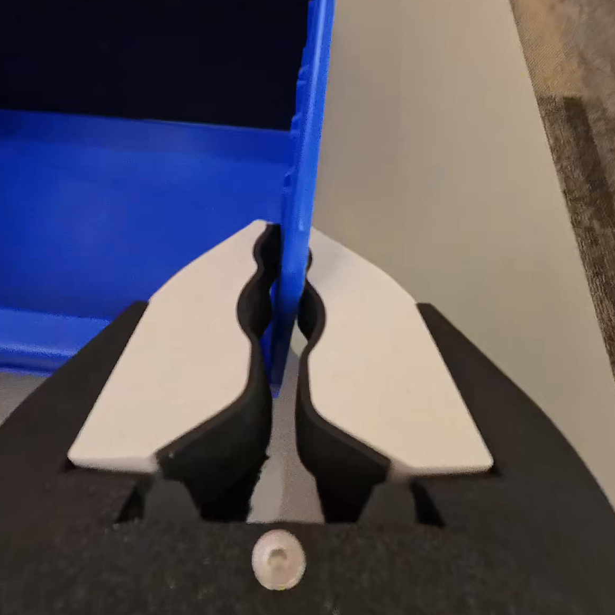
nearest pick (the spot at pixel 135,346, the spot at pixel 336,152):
The spot at pixel 135,346
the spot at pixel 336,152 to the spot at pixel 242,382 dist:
18.4 cm
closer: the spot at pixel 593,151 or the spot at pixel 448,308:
The spot at pixel 448,308
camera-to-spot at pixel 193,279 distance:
9.8 cm
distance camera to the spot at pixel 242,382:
7.6 cm
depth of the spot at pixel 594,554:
6.0 cm
